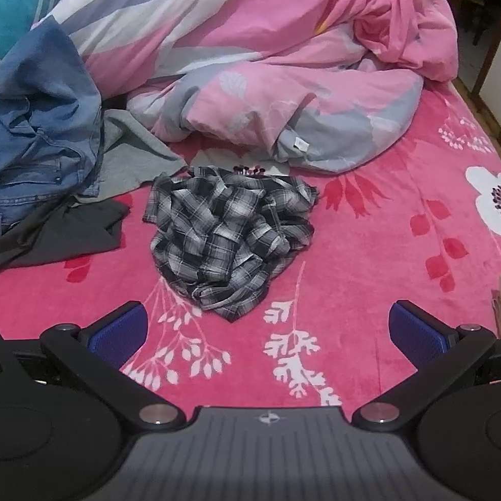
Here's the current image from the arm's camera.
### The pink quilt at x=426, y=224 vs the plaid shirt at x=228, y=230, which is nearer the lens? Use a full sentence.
In the depth comparison of the pink quilt at x=426, y=224 and the plaid shirt at x=228, y=230, the closer one is the plaid shirt.

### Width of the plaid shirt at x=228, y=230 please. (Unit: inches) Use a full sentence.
Width-wise, the plaid shirt at x=228, y=230 comes in at 9.0 inches.

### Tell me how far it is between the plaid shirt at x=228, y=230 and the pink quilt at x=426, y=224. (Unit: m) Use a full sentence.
The vector from the plaid shirt at x=228, y=230 to the pink quilt at x=426, y=224 has a length of 0.359 meters.

